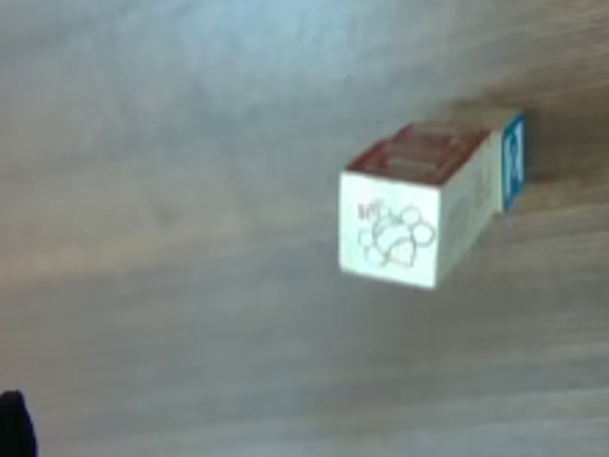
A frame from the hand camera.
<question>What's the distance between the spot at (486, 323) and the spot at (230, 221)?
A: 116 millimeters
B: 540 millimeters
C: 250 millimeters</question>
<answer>A</answer>
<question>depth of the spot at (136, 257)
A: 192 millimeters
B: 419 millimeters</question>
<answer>B</answer>
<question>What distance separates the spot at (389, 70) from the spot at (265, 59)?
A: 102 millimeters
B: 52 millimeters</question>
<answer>B</answer>
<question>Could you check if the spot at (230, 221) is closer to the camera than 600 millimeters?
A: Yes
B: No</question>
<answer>A</answer>
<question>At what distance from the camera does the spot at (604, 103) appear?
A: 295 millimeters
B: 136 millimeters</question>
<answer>A</answer>
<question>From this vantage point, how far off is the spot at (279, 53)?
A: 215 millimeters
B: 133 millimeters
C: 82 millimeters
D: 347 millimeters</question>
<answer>D</answer>
